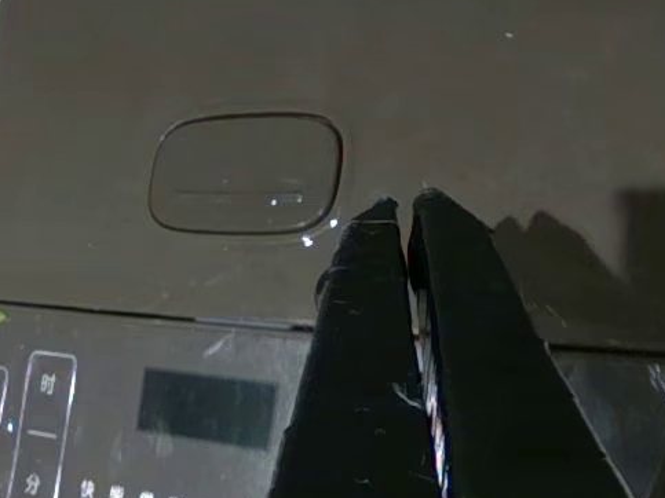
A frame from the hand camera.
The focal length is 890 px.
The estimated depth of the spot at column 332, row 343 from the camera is 105 mm.
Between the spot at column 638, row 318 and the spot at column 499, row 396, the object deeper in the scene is the spot at column 638, row 318.
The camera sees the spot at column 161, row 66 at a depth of 260 mm.
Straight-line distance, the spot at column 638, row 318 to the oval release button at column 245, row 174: 106 mm.
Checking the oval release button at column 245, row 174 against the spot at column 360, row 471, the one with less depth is the spot at column 360, row 471.
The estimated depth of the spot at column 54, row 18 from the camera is 292 mm.
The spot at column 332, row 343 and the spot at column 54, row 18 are 225 mm apart.
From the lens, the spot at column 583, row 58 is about 196 mm away.
